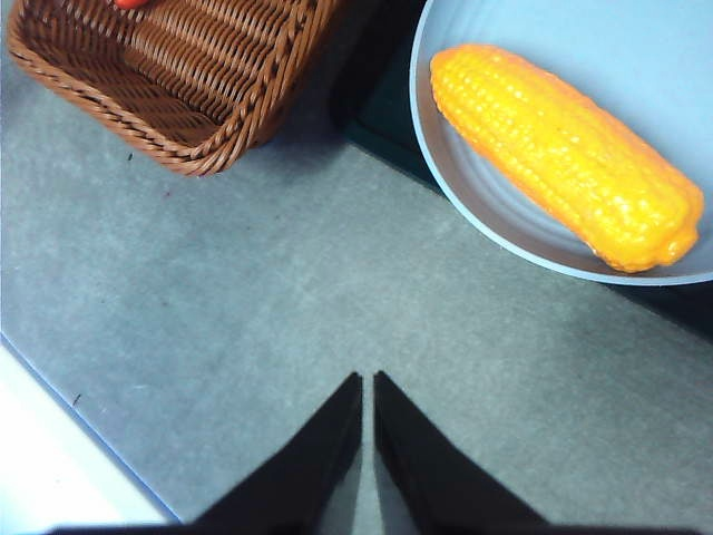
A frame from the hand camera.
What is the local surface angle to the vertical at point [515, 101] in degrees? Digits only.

85

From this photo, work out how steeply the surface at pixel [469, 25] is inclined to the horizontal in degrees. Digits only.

45

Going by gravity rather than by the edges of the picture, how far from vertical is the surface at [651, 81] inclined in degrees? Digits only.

89

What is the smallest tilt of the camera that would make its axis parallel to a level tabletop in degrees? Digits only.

68

